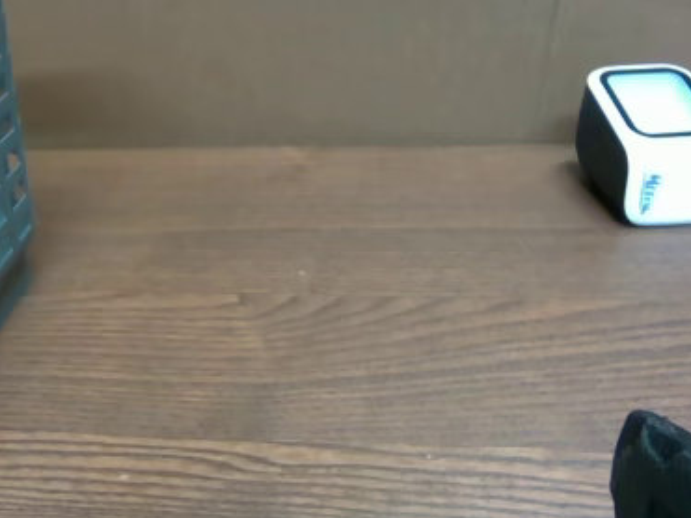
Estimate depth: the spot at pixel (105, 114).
621 mm

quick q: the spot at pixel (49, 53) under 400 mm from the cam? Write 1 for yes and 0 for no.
0

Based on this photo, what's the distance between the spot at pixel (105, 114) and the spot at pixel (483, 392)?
491 mm

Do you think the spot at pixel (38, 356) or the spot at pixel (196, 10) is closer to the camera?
The spot at pixel (38, 356)

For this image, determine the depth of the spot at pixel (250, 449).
302 mm

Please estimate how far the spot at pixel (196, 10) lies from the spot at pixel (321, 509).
471 mm

